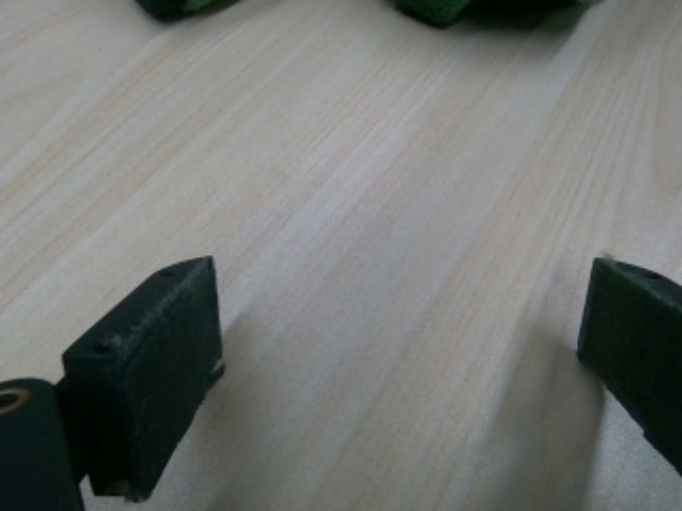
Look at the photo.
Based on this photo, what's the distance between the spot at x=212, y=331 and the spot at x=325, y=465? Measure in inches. 1.4 inches
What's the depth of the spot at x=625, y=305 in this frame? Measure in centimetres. 7.6 centimetres
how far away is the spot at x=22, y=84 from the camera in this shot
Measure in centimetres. 14.7 centimetres
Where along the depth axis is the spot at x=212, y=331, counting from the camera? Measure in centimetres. 8.7 centimetres
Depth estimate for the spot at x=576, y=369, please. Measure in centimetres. 10.0 centimetres
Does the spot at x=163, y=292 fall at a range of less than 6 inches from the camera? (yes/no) yes
